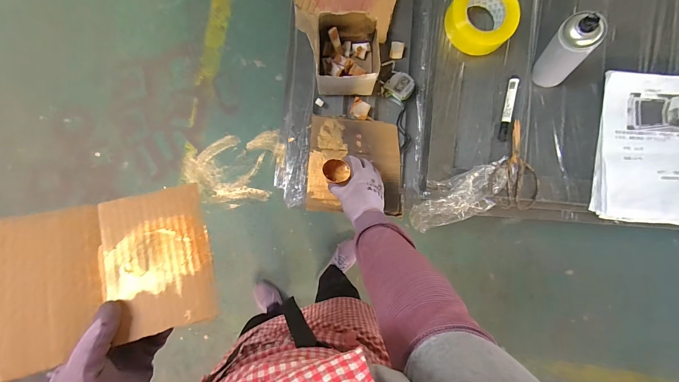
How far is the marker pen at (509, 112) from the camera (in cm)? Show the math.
Edge pixels: (515, 76), (501, 141)
True span parallel to the image plane ≈ 13.5 cm
Span in pixels = √((515 − 501)² + (141 − 76)²) = 66 px
Focal length ≈ 300 px
Depth = focal length × true span ÷ span in pixels = 300 × 13.5 ÷ 66 = 61.4 cm
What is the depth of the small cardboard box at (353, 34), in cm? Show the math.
Edge pixels: (348, 12), (348, 95)
True span parallel to the image plane ≈ 18.2 cm
Span in pixels = 95 − 12 = 83 px
Depth = focal length × true span ÷ span in pixels = 300 × 18.2 ÷ 83 = 65.8 cm
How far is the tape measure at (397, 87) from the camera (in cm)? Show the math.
Edge pixels: (407, 73), (385, 96)
True span parallel to the image plane ≈ 7.4 cm
Span in pixels = √((407 − 385)² + (96 − 73)²) = 32 px
Depth = focal length × true span ÷ span in pixels = 300 × 7.4 ÷ 32 = 69.4 cm
